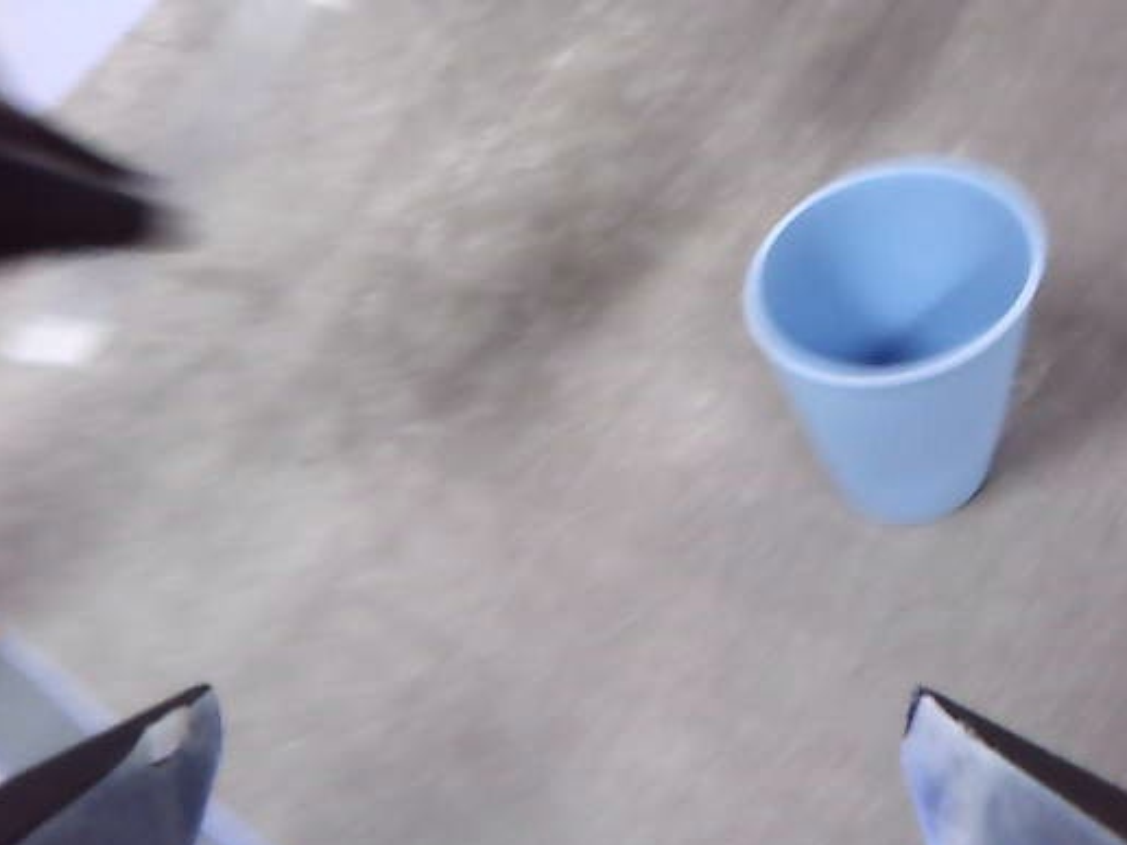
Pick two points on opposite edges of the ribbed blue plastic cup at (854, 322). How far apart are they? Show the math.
Physical span ~ 7.9 cm
Edges: (745, 294), (1013, 365)
Span in the image = sqrt((1013 - 745)**2 + (365 - 294)**2) = 277 px
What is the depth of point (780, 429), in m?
0.40
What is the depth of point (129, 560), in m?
0.50
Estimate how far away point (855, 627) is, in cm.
35.1
